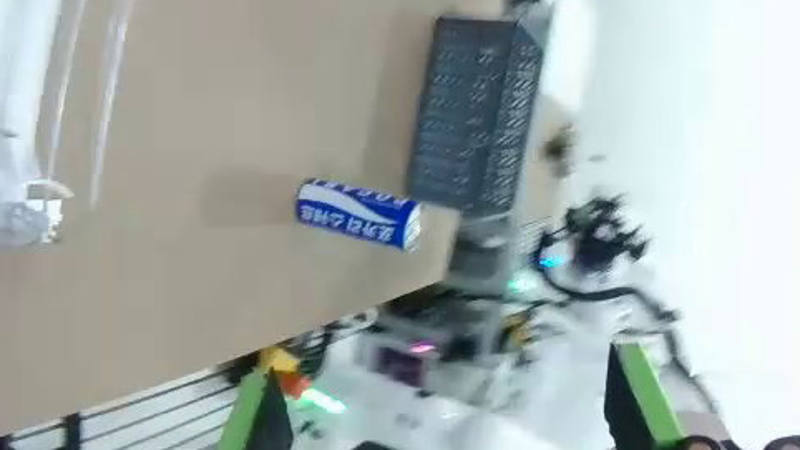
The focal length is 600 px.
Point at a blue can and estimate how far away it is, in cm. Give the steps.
Position in the image: (365, 215)
Opposite edges: (297, 195), (420, 228)
Size in pixels = sqrt((420 - 297)^2 + (228 - 195)^2) = 127 px
Physical size ≈ 13.9 cm
Distance = focal length * physical size / size in pixels = 600 * 13.9 / 127 = 65.7 cm
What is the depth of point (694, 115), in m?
3.53
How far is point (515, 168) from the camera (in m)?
1.05
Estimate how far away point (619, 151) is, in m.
3.73
